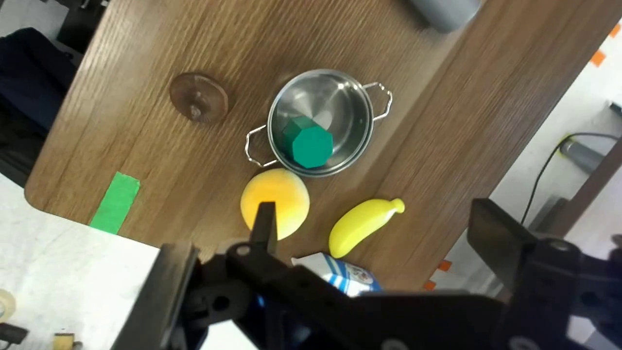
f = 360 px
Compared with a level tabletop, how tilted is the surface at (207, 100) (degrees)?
roughly 10 degrees
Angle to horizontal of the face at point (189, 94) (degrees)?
roughly 26 degrees
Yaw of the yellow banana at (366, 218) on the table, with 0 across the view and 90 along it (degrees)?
roughly 35 degrees
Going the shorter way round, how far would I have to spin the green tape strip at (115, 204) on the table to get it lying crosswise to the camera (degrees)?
roughly 58 degrees
